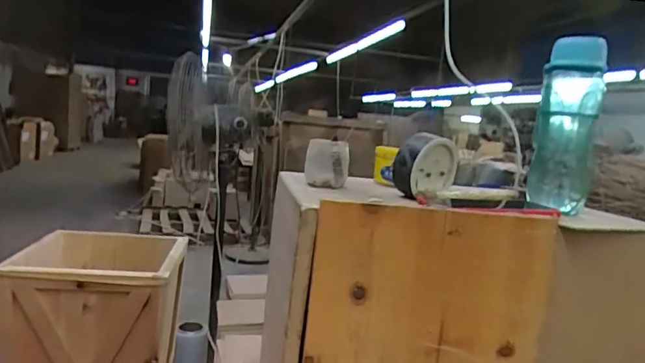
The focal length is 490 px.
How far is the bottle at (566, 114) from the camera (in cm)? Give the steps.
Opposite edges: (580, 35), (555, 209)
True span ~ 24.4 cm
Span in pixels = sqrt((580 - 555)**2 + (209 - 35)**2) = 176 px
Distance from the camera = focal length * true span / span in pixels = 490 * 24.4 / 176 = 67.9 cm
